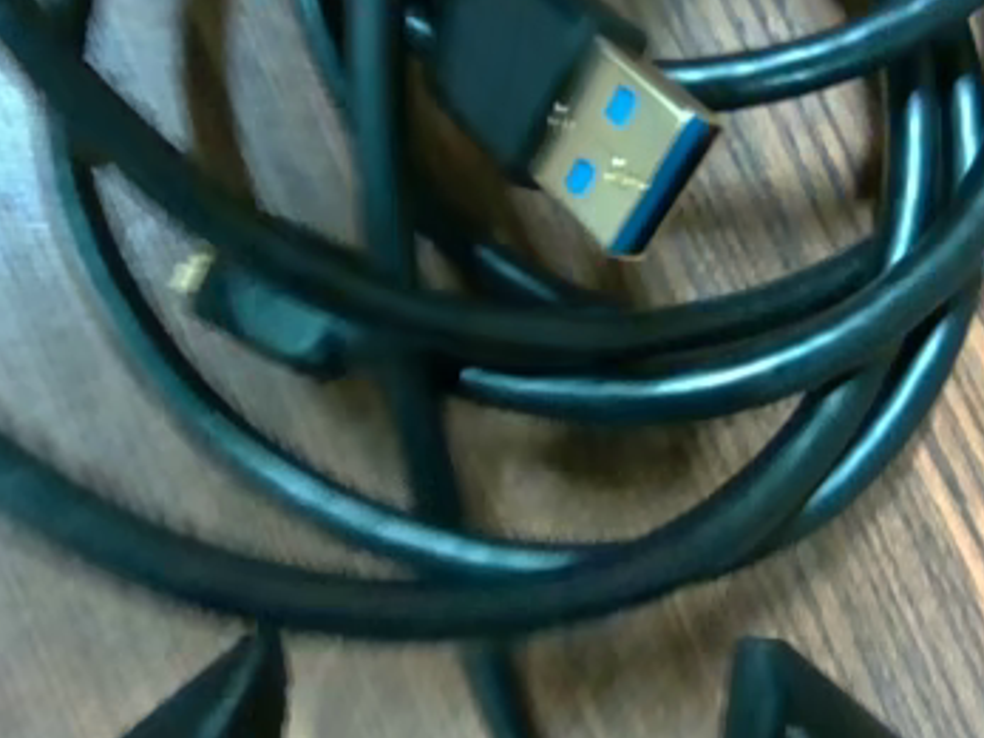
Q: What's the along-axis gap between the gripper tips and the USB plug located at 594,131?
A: Approximately 0.6 centimeters
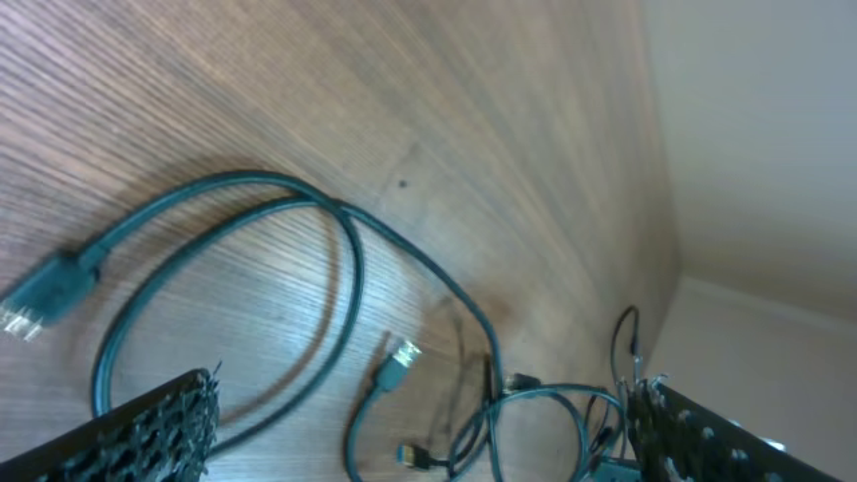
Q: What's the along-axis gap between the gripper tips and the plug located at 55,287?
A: Approximately 4.4 centimeters
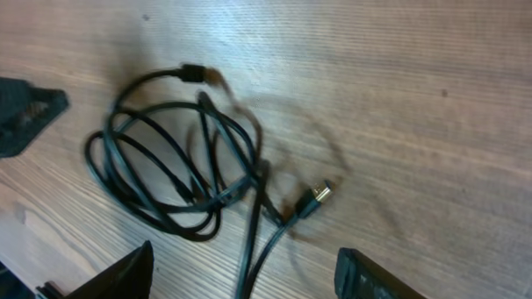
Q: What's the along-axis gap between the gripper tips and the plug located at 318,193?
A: Approximately 10.5 centimeters
